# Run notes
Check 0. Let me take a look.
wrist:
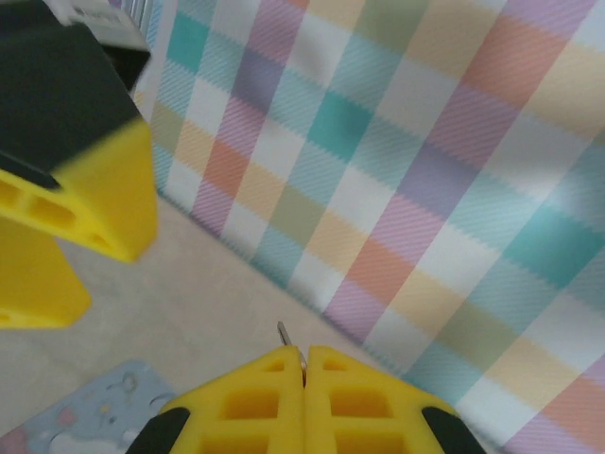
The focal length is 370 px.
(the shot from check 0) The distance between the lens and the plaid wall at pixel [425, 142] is 544 millimetres.
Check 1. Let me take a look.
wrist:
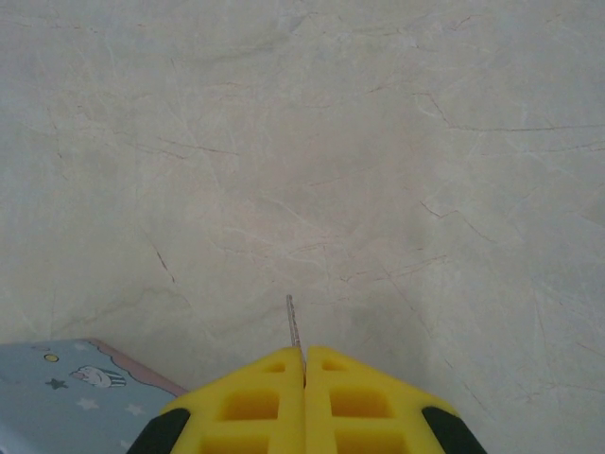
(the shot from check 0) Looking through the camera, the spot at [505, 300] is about 539 millimetres away.
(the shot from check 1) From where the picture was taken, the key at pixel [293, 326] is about 153 millimetres away.
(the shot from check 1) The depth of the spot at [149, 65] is 202 millimetres.
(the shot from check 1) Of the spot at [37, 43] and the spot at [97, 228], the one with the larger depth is the spot at [37, 43].
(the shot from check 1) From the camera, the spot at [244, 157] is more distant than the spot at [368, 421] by 116 millimetres.
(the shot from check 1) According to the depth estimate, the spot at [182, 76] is 195 millimetres from the camera.
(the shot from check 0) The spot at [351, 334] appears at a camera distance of 669 millimetres.
